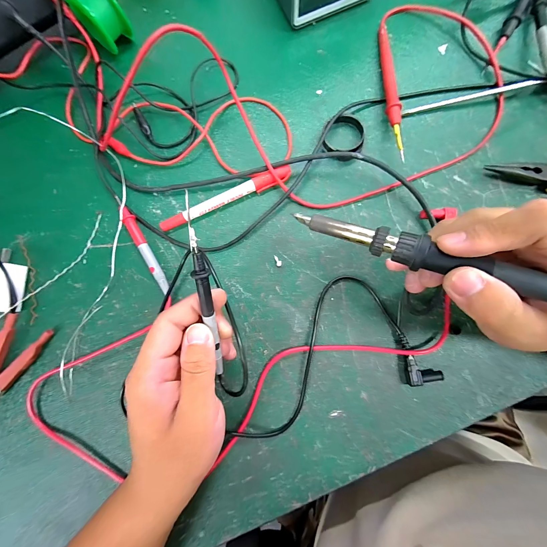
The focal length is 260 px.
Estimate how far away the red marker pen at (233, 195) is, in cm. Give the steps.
Edge pixels: (162, 230), (290, 168)
Actual size parallel to the image plane: about 14.1 cm
Size in pixels = sqrt((290 - 162)^2 + (230 - 168)^2) = 142 px
Depth = focal length * actual size / size in pixels = 260 * 14.1 / 142 = 25.8 cm
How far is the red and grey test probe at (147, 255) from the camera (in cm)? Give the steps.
Edge pixels: (122, 208), (166, 292)
Actual size parallel to the image plane: about 9.3 cm
Size in pixels = sqrt((166 - 122)^2 + (292 - 208)^2) = 95 px
Depth = focal length * actual size / size in pixels = 260 * 9.3 / 95 = 25.5 cm
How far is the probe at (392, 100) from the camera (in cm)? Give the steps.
Edge pixels: (384, 21), (400, 157)
Actual size parallel to the image plane: about 13.9 cm
Size in pixels = sqrt((400 - 384)^2 + (157 - 21)^2) = 137 px
Depth = focal length * actual size / size in pixels = 260 * 13.9 / 137 = 26.4 cm
